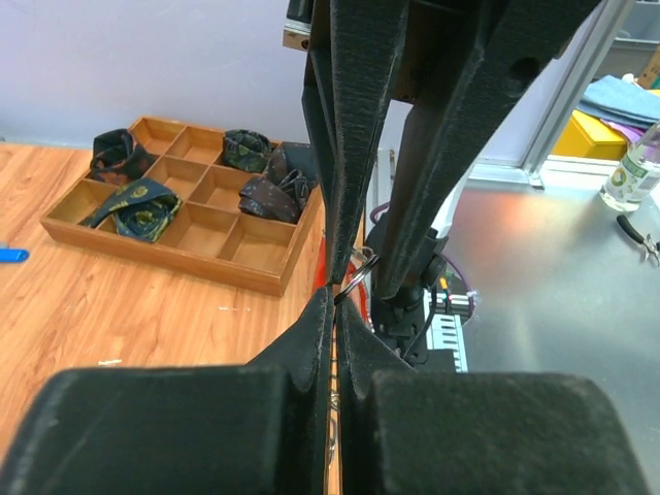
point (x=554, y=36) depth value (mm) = 93
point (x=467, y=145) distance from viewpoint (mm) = 112
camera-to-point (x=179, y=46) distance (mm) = 614
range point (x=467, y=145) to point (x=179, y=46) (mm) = 641
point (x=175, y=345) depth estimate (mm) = 488
